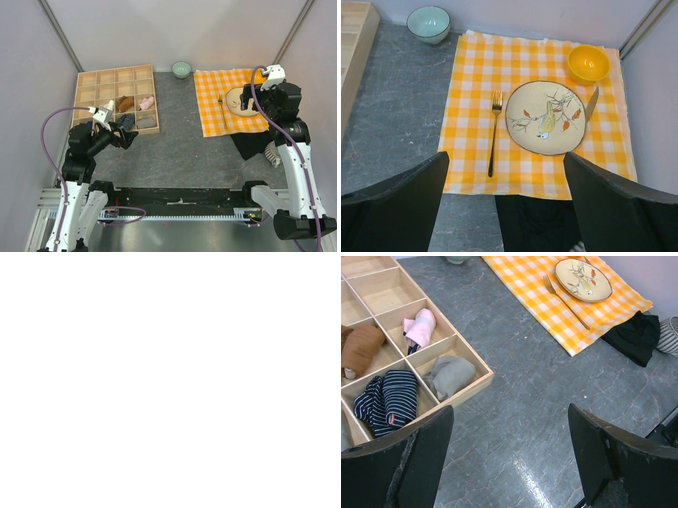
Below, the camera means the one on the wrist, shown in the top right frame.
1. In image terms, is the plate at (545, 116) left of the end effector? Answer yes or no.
no
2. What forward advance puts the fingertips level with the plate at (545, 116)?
Roughly 26.5cm ahead of the tips.
